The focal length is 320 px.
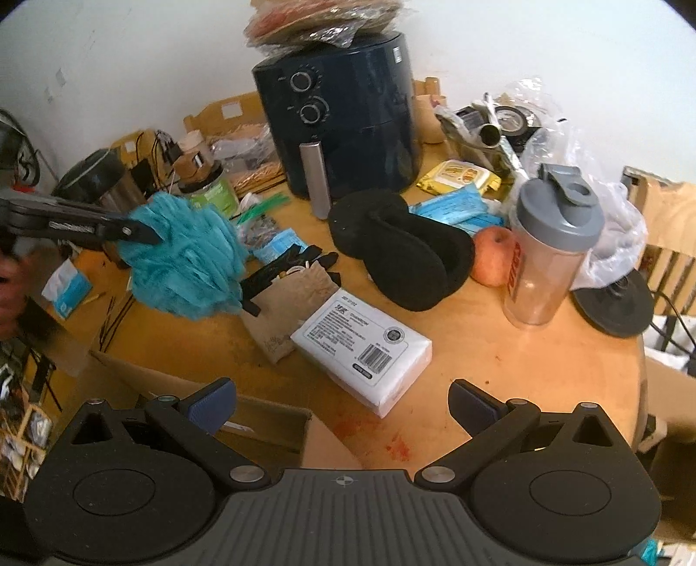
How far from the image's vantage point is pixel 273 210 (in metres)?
0.61

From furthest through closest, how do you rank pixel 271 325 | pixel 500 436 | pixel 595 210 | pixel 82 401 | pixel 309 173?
1. pixel 309 173
2. pixel 271 325
3. pixel 82 401
4. pixel 595 210
5. pixel 500 436

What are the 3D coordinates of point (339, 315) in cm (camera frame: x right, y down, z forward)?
(-0.4, 1.4, 36.7)

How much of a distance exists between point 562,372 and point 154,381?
0.42m

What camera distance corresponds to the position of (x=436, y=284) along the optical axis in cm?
34.9

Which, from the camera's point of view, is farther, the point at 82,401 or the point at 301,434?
the point at 82,401

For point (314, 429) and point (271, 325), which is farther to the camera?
point (271, 325)

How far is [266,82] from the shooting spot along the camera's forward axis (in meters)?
0.42

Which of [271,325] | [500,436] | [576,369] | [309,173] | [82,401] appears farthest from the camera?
[309,173]

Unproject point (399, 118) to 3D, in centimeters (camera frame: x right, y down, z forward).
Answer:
(9.0, -29.4, 45.7)

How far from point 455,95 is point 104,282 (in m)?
0.96

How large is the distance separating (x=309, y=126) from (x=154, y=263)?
13.13 inches

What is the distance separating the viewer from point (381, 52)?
0.36 metres

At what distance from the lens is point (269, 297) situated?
1.410 ft

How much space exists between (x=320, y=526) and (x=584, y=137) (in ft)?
1.79

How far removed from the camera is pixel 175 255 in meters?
0.24

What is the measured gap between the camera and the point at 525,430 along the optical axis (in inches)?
2.79

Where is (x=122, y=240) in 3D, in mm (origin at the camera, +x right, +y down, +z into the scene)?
(-167, -47, 203)

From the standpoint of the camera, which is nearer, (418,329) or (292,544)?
(292,544)

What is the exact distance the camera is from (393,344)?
330 millimetres

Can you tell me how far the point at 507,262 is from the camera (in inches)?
14.37

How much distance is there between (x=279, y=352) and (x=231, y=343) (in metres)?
0.09

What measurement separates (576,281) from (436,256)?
0.583ft
